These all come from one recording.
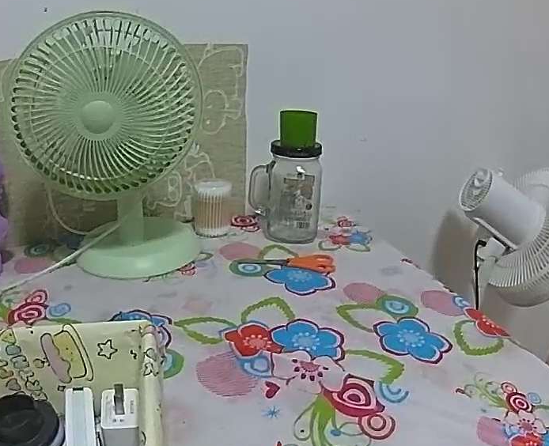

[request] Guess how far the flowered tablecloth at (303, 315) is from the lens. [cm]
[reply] 52.1
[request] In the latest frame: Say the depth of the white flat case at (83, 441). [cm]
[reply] 26.4
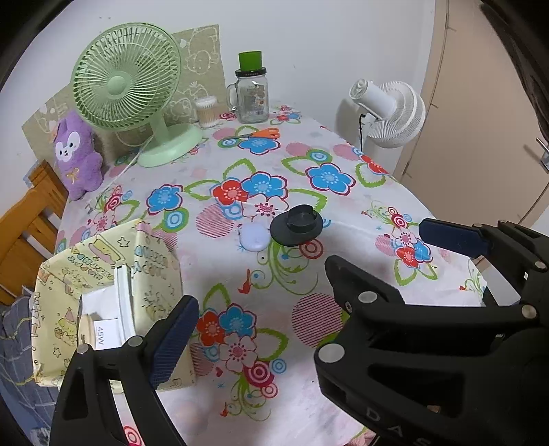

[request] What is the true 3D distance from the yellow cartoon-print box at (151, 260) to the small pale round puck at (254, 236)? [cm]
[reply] 13.2
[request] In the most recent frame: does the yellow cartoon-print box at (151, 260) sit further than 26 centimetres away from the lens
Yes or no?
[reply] No.
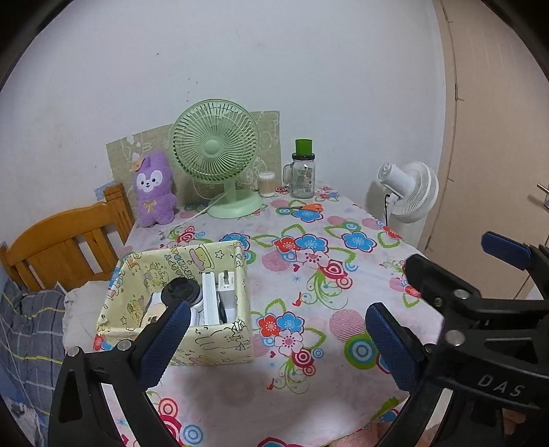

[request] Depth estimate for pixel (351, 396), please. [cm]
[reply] 19.5
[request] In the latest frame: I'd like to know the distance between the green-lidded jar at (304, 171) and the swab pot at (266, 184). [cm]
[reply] 12.9
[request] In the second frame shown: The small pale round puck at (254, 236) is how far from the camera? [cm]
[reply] 26.3
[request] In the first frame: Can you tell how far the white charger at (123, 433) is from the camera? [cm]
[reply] 28.2
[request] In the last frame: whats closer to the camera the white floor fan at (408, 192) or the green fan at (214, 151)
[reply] green fan
